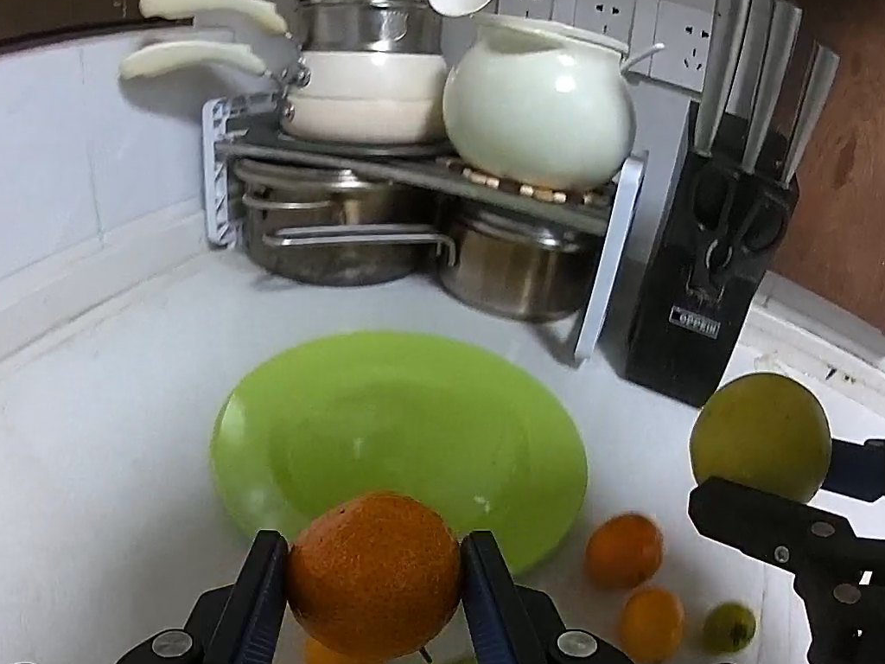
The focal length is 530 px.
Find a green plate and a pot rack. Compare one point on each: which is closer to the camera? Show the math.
Green plate: pixel (397, 441), depth ≈ 32.5 cm
Pot rack: pixel (406, 169), depth ≈ 38.7 cm
Comparison: 32.5 < 38.7
Closer: green plate
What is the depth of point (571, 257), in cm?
42.0
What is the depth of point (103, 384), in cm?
35.7
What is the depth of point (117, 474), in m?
0.291
